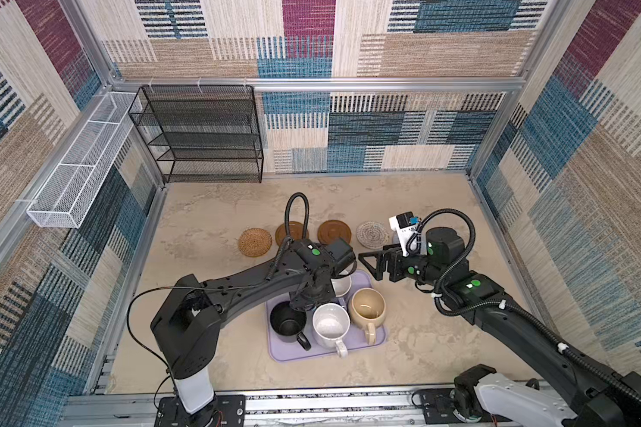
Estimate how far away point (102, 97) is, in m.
0.892
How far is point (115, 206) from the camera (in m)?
0.980
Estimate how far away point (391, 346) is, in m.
0.849
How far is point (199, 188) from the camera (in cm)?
120.5
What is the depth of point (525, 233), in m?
0.993
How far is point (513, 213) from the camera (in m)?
1.046
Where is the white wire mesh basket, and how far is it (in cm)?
(72, 186), 73.8 cm
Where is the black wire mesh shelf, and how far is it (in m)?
(191, 131), 1.111 m
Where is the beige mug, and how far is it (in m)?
(367, 306), 0.893 m
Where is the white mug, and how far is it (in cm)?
(331, 322), 86.6 cm
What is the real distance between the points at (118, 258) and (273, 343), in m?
0.543
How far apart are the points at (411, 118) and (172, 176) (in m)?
0.834
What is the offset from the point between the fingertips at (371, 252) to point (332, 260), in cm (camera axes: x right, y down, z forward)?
-10.8, -0.4, -14.7
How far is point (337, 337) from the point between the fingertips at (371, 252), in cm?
21.6
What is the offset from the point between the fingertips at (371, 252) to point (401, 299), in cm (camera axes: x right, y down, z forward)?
11.0, 15.1, 12.3
